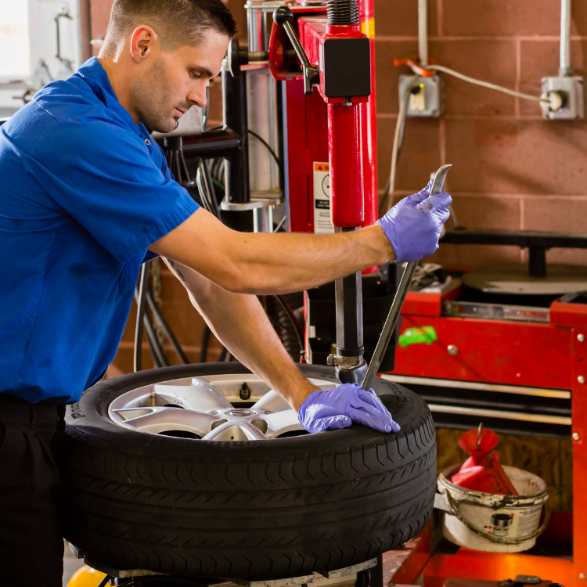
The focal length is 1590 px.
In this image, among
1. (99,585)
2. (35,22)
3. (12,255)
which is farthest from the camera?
(35,22)

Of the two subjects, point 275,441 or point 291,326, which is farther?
point 291,326

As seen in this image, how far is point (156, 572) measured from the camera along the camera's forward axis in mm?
2355

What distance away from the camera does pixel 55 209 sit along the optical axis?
7.50 feet

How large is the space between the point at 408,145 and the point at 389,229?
288 centimetres

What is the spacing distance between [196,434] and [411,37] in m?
2.47

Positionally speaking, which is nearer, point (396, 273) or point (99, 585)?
point (99, 585)

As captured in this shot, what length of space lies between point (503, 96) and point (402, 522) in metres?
2.79

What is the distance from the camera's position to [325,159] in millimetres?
3464

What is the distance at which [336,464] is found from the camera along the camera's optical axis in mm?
2323

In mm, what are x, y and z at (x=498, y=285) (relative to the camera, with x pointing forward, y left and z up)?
(4371, -565, 23)

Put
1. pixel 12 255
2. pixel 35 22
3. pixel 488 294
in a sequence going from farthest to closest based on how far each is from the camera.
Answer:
pixel 35 22 → pixel 488 294 → pixel 12 255

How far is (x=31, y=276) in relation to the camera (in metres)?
2.31

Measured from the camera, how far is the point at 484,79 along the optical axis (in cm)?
503

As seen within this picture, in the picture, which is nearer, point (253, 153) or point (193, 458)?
point (193, 458)

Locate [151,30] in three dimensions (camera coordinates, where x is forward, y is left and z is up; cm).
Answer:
(242, 22, 40)

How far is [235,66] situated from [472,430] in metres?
1.31

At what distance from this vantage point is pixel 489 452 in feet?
13.8

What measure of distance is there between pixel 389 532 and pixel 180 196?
60 cm

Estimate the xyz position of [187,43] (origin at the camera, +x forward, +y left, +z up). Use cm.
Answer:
(245, 16, 38)

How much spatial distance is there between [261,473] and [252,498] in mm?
39

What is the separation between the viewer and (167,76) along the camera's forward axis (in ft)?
8.14

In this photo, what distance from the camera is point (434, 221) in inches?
97.3
